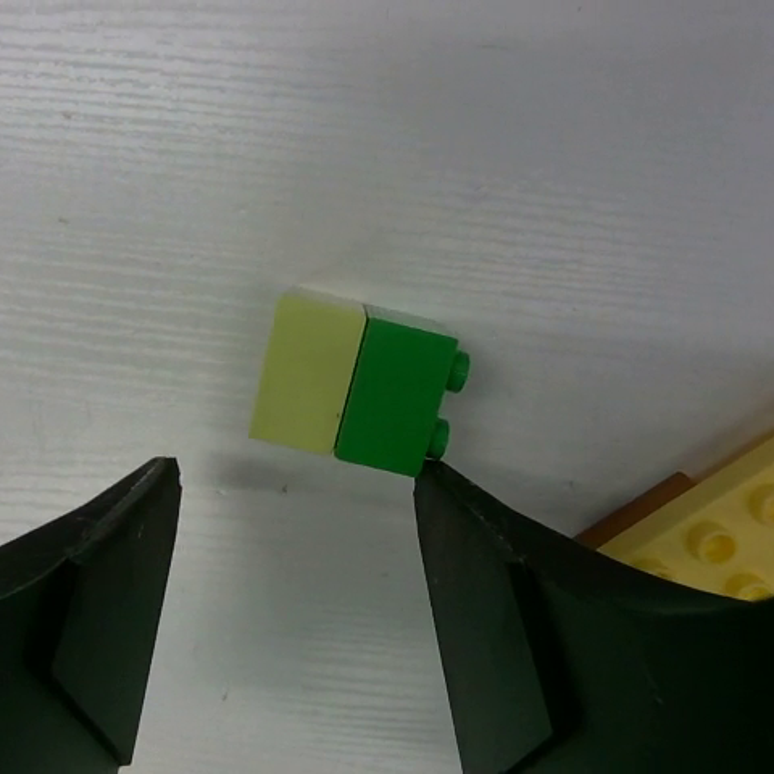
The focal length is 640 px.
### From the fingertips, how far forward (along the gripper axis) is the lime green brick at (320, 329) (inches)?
The lime green brick at (320, 329): 0.7 inches.

